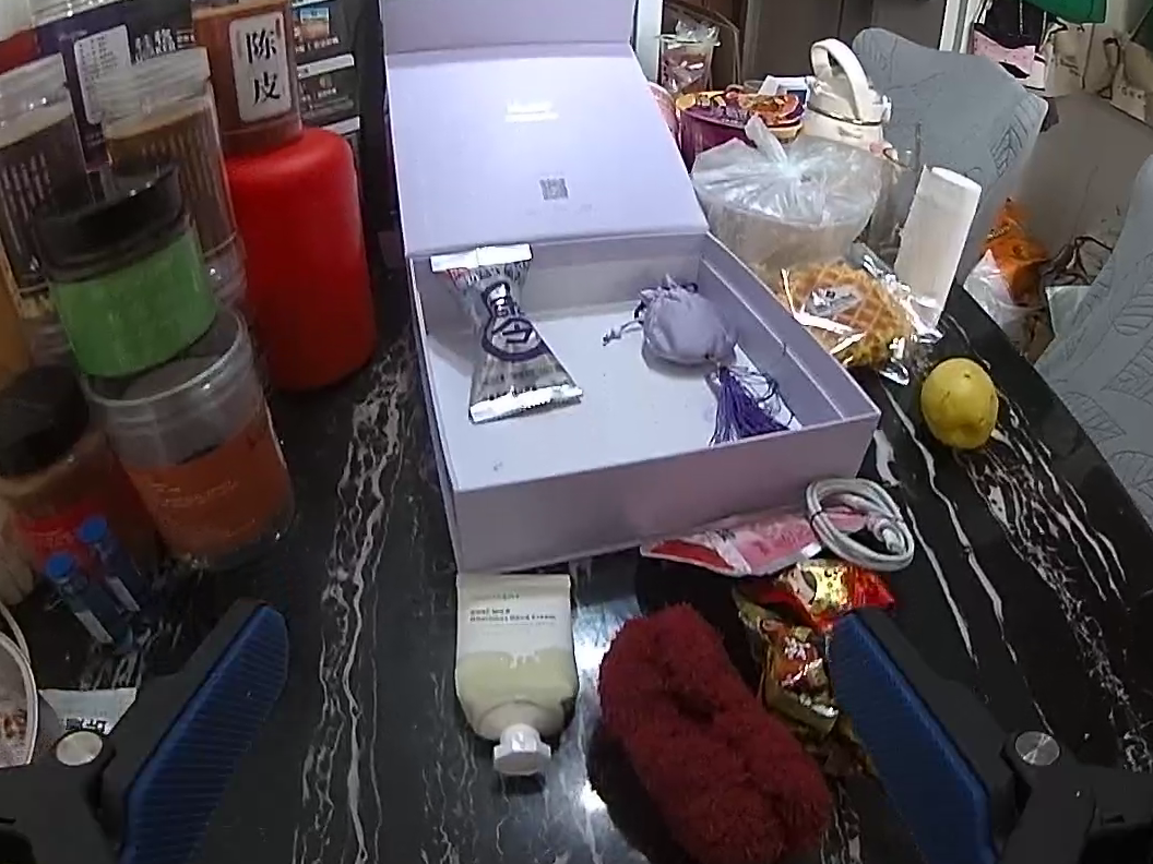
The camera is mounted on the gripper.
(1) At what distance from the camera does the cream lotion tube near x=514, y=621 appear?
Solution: about 28.0 centimetres
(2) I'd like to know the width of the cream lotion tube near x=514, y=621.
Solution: about 4.9 centimetres
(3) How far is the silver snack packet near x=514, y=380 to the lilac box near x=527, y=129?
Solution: about 22.0 centimetres
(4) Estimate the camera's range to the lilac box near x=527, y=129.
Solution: about 48.9 centimetres
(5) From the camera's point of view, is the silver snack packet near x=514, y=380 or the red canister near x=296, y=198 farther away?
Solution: the silver snack packet
